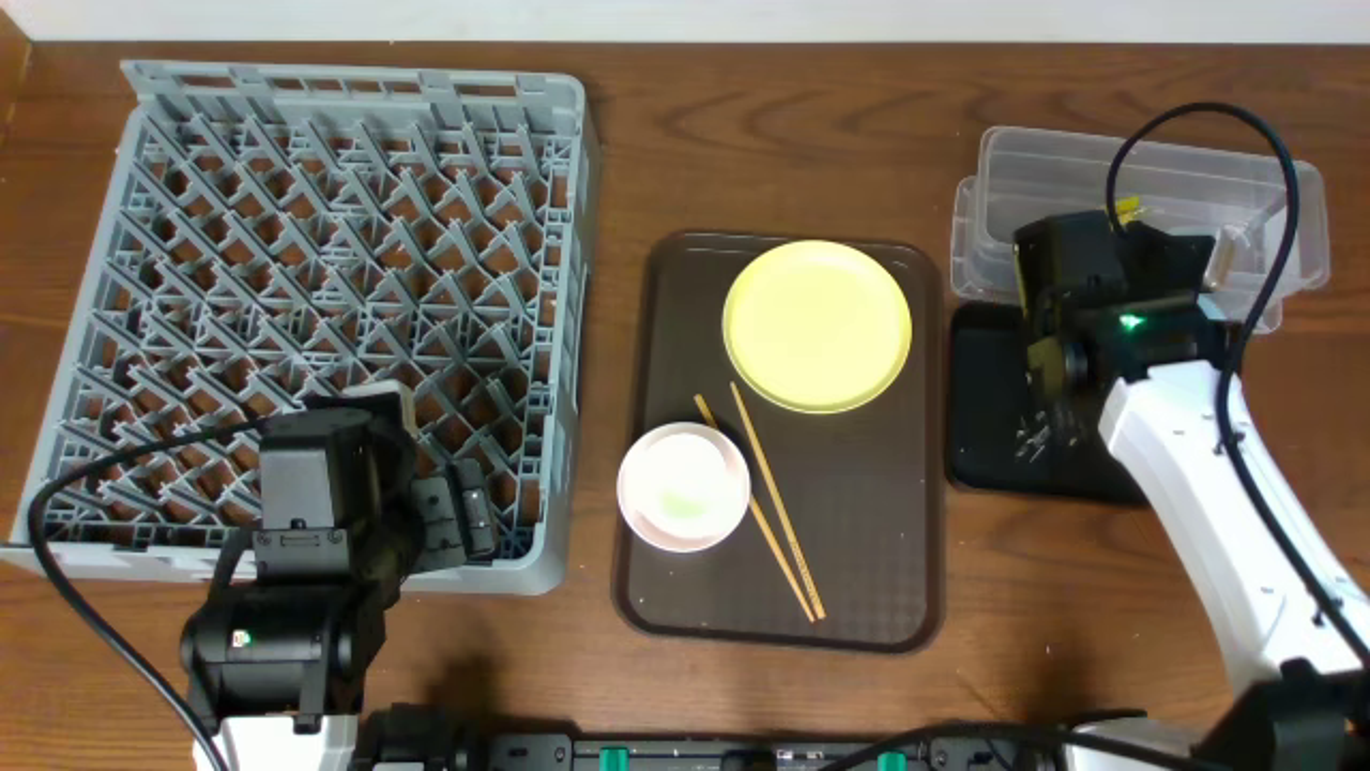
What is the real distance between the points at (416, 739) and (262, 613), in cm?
25.3
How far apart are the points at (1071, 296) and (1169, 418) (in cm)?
12.5
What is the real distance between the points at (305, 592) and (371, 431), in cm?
10.0
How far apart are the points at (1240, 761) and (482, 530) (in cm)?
45.5
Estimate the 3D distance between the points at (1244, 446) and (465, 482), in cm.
46.7
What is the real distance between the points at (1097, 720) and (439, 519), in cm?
47.6
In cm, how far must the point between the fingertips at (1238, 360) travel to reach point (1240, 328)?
10.5
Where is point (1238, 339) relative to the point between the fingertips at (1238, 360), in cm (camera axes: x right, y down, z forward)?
-5.3, -1.2, -9.3
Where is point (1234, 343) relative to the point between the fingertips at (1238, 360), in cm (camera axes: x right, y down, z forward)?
-5.6, -0.9, -9.5
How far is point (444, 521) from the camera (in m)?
0.64
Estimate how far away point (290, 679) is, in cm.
46.4
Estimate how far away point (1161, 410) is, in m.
0.51
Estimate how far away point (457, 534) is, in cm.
64.6
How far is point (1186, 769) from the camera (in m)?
0.48
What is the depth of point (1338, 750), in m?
0.40
